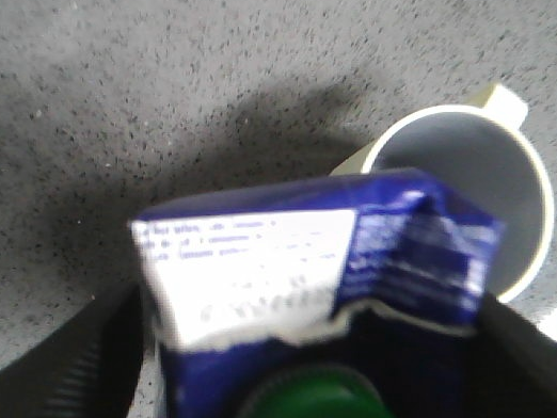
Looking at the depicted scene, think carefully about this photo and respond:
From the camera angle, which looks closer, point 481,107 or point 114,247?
point 481,107

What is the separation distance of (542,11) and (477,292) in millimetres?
314

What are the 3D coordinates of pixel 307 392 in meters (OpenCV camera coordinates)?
(0.005, 0.028, 0.083)

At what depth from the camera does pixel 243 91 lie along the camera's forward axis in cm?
30.9

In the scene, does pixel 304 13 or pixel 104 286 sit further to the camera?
pixel 304 13

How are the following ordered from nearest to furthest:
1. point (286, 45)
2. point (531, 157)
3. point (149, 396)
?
point (531, 157) < point (149, 396) < point (286, 45)

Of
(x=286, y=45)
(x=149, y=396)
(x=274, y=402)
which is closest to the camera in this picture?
(x=274, y=402)

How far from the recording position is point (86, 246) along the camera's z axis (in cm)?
28.9

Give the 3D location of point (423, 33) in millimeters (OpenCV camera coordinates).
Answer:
(92, -111, 323)

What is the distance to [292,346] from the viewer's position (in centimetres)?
9.1

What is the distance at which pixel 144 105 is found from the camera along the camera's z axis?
0.30m

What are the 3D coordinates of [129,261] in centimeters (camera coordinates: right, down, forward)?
(-8.1, 2.8, 29.2)

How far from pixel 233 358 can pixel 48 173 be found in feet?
0.78

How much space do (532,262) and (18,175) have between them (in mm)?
256

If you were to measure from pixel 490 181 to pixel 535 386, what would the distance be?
0.591 ft

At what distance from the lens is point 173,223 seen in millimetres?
90

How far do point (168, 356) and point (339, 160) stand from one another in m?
0.24

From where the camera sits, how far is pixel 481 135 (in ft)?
0.75

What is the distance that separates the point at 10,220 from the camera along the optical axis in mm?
285

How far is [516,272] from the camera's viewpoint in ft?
0.69

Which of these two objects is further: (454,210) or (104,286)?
(104,286)

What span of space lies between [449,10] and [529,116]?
0.278ft

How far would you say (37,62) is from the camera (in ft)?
0.96
